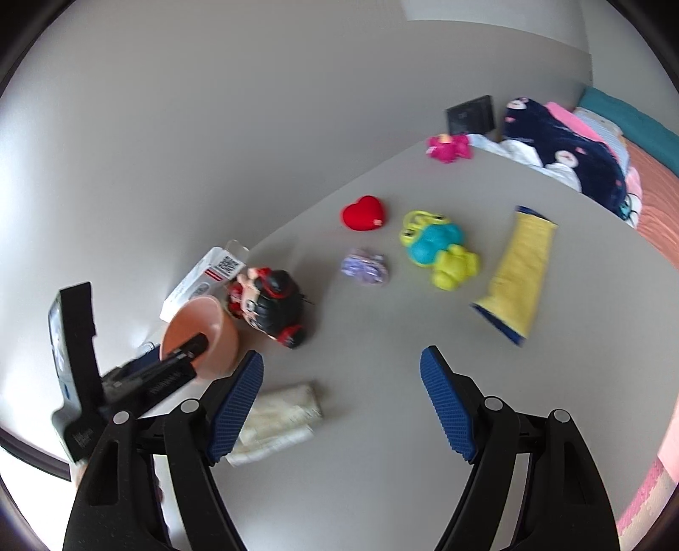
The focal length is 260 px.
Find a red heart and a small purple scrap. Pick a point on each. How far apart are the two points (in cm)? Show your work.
Red heart: pixel (364, 212), depth ≈ 27.0 cm
Small purple scrap: pixel (364, 266), depth ≈ 23.3 cm
Offset in the image plane ≈ 6.1 cm
Depth offset = 27.0 - 23.3 = 3.7 cm
Straight-line distance = sqrt(offset in the image plane^2 + depth offset^2) = sqrt(6.1^2 + 3.7^2) = 7.1 cm
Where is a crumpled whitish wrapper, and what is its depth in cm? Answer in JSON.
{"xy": [279, 417], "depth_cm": 16.8}
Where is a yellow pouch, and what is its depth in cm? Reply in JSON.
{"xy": [520, 273], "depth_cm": 17.2}
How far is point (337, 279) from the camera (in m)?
0.258
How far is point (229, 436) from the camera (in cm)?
7.1
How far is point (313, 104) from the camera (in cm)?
26.5
